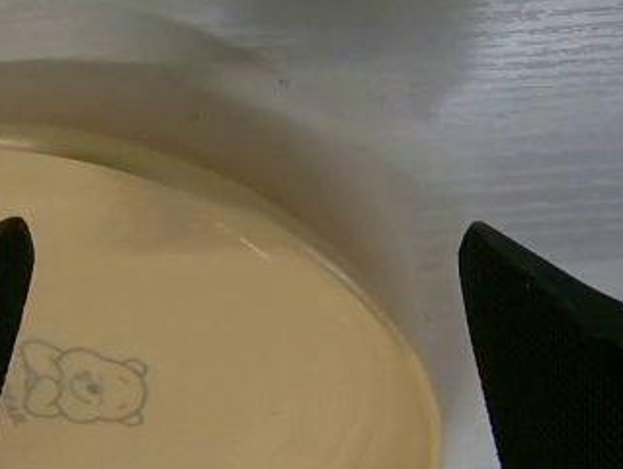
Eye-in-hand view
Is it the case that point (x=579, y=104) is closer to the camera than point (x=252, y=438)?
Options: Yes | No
Yes
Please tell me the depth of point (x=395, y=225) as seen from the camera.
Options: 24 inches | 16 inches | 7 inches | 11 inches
7 inches
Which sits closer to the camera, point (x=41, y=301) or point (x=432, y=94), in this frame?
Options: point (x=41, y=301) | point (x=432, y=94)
point (x=432, y=94)
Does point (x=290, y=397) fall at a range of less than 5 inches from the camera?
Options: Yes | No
No
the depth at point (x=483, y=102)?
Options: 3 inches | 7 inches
7 inches
